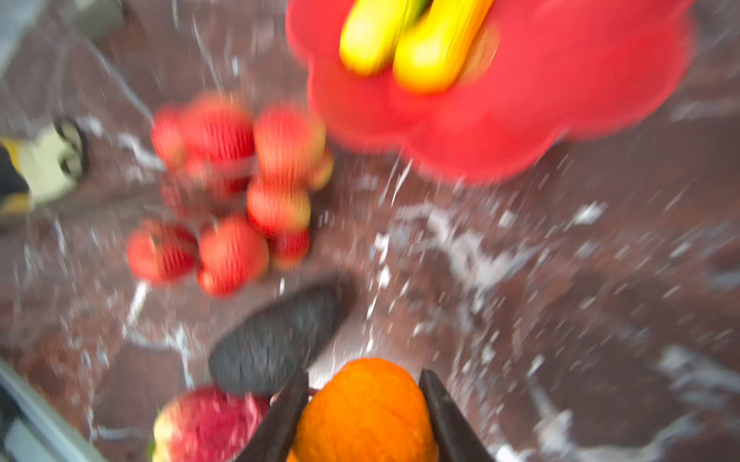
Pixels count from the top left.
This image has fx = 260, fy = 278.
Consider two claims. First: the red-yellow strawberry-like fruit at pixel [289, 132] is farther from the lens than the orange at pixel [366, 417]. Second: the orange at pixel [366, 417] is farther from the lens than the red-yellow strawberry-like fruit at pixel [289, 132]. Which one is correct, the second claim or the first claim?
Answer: the first claim
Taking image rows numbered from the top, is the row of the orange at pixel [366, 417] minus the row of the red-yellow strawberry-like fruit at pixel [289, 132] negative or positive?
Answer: positive
